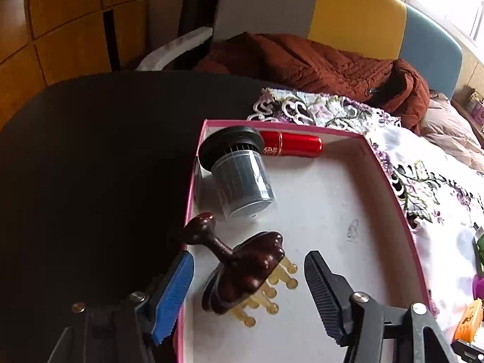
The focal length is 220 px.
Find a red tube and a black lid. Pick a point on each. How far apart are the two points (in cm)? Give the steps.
Red tube: at (279, 143), depth ≈ 20.7 cm
Black lid: at (221, 143), depth ≈ 16.2 cm
Gap in the image plane ≈ 5.3 cm
Depth gap = 20.7 - 16.2 = 4.5 cm
Straight-line distance = sqrt(gap in the image plane^2 + depth gap^2) = sqrt(5.3^2 + 4.5^2) = 7.0 cm
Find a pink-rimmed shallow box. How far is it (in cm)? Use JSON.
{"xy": [338, 206], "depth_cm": 19.7}
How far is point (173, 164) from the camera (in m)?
0.213
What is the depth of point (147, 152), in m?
0.221
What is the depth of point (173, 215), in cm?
18.0
